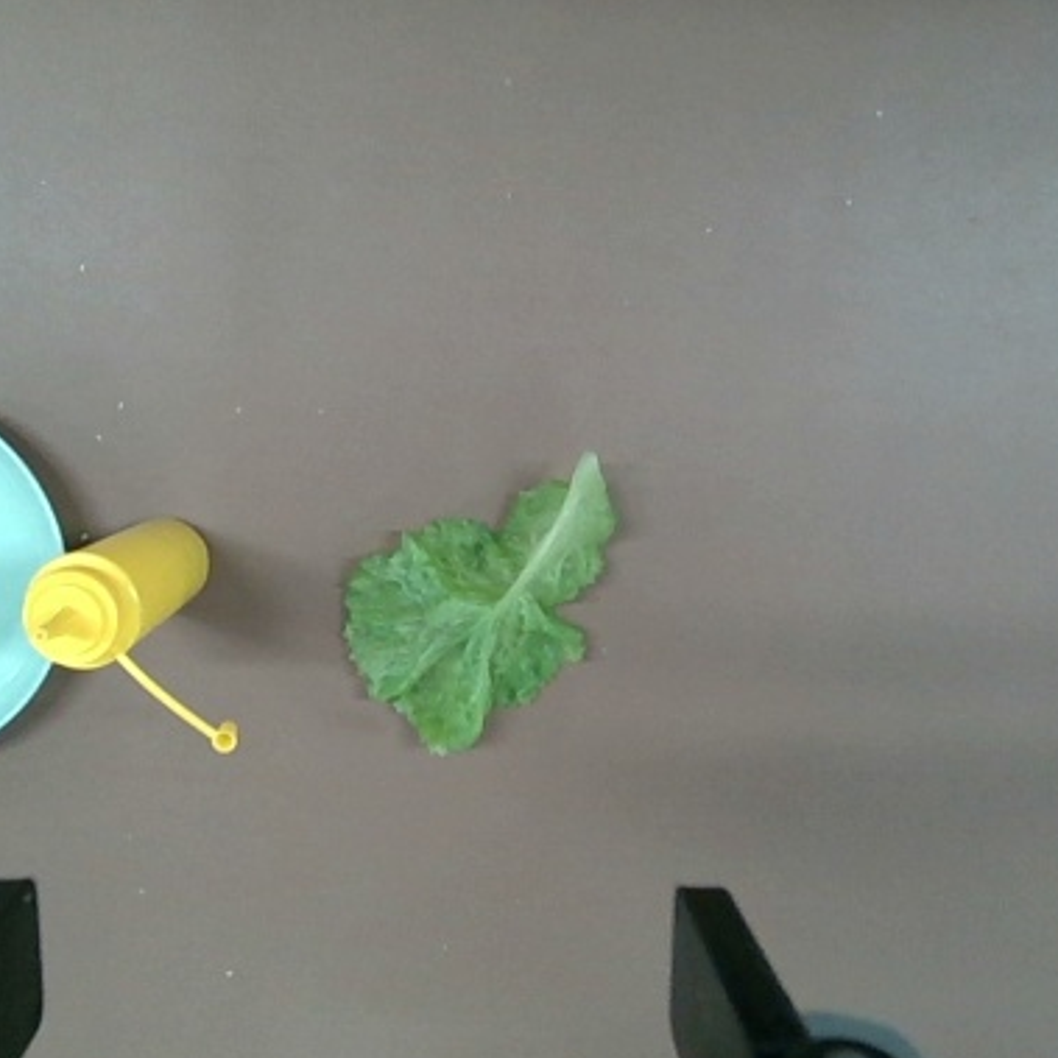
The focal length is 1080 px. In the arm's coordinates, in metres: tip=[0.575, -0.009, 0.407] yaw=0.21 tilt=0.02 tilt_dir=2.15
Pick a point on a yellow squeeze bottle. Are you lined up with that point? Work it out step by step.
Yellow squeeze bottle: at (99, 598)
Where the gripper would land: (414, 561)
Gap right in the image ≈ -0.121 m
Gap up in the image ≈ 0.005 m, after correcting for the viewing angle (in raw pixels, the point is below the landing spot)
Image right, in the arm's axes = (cos(yaw), sin(yaw)) = (cos(0.21), sin(0.21)) = (0.978, 0.208)
Image up, in the arm's axes = (-sin(yaw), cos(yaw)) = (-0.208, 0.978)
Move = gap right × image right + gap up × image up = -0.121 × (0.978, 0.208) + 0.005 × (-0.208, 0.978) = (-0.119, -0.020) m
Target = tip + move = (0.575, -0.009) + (-0.119, -0.020) = (0.456, -0.029) m
Length of the move = √((-0.119)² + (-0.020)²) = 0.121 m
Lined up (within 0.02 m)? 0.121 ≥ 0.02, so no
